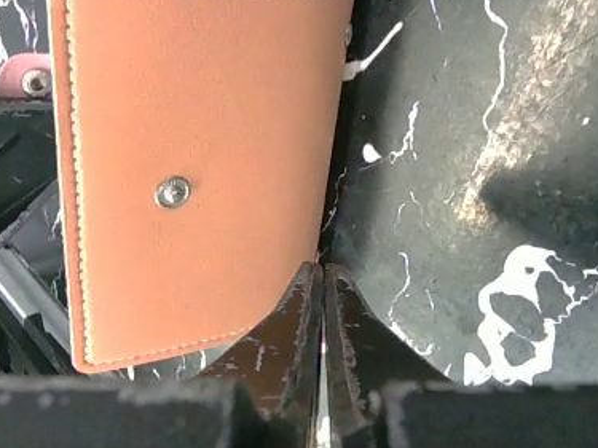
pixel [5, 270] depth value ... 41.0 cm
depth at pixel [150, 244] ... 16.1 cm
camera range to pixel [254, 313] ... 19.2 cm
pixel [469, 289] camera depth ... 17.6 cm
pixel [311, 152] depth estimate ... 18.1 cm
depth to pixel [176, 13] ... 13.7 cm
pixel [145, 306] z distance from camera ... 16.9 cm
